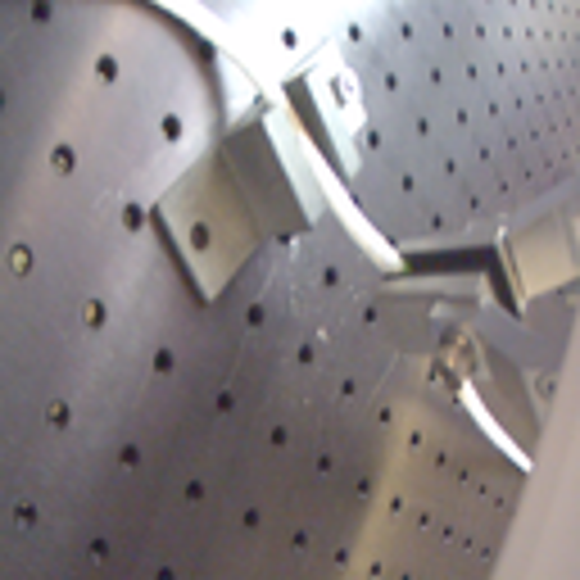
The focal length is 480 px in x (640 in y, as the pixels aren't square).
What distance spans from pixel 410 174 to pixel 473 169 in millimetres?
54

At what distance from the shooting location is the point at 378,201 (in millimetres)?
199

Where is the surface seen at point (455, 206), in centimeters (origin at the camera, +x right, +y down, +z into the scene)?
(8.2, -3.3, 23.2)

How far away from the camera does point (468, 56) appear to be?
23.9cm

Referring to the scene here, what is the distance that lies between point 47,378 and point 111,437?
2.4 centimetres

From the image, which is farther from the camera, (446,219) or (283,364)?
(446,219)

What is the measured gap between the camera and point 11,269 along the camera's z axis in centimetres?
11.7

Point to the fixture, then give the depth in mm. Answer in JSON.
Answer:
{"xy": [242, 206], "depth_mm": 157}

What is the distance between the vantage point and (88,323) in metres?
0.133

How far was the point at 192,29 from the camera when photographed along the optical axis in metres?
0.146

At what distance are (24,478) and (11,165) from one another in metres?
0.068

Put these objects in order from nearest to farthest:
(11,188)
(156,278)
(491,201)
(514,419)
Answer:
(11,188), (156,278), (491,201), (514,419)

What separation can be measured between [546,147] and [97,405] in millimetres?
305

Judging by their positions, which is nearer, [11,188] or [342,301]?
[11,188]

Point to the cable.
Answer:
(342, 206)

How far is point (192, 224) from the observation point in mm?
146

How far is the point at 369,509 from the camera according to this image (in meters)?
0.203

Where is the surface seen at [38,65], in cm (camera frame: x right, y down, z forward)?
(-7.4, -5.0, 11.8)

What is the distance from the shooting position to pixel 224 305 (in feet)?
0.519
